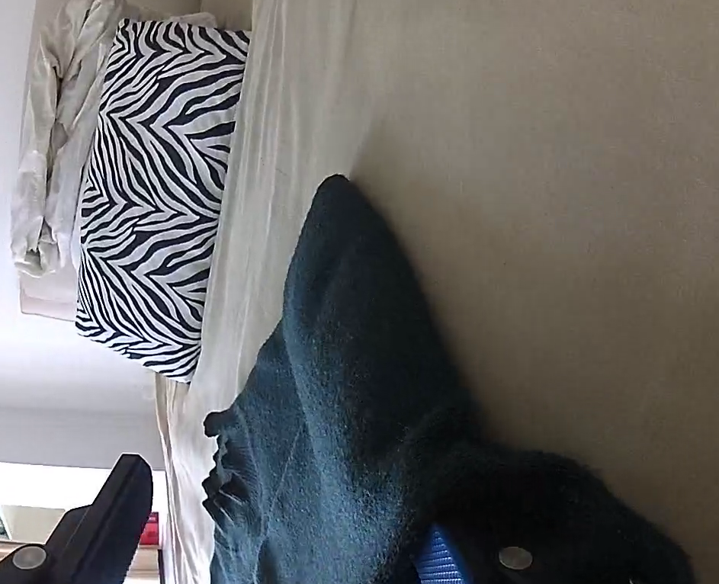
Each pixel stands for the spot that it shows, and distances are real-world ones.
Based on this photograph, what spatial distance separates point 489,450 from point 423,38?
136 mm

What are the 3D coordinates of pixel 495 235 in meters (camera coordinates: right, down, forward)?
(0.036, -0.015, 0.119)

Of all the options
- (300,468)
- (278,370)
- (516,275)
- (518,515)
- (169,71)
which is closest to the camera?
(518,515)

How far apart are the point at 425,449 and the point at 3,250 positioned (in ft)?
6.445

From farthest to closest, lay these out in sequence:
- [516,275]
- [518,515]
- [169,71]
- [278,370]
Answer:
[169,71] > [278,370] > [516,275] > [518,515]

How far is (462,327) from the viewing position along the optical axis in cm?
12.8

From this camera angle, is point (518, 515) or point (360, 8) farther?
point (360, 8)

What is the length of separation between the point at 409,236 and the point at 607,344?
0.086 metres

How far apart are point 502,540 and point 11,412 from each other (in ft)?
7.908

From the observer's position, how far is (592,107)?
88 millimetres

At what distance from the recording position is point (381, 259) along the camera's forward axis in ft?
0.516

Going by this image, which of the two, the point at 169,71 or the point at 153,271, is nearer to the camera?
the point at 169,71

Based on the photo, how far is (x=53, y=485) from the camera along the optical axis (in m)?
1.638

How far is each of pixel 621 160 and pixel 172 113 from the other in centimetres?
58.7

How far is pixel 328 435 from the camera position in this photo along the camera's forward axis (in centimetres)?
14.0

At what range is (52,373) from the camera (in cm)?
178.2

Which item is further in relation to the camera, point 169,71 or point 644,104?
point 169,71

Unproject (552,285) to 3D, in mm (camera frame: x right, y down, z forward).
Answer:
(43, -2, 99)

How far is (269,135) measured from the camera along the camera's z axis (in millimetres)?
349

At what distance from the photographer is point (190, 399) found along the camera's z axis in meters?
0.712

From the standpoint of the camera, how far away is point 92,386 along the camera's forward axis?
1895mm

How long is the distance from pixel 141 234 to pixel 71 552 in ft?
2.090

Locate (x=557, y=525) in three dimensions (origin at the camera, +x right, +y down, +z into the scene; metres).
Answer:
(0.042, 0.045, 0.080)
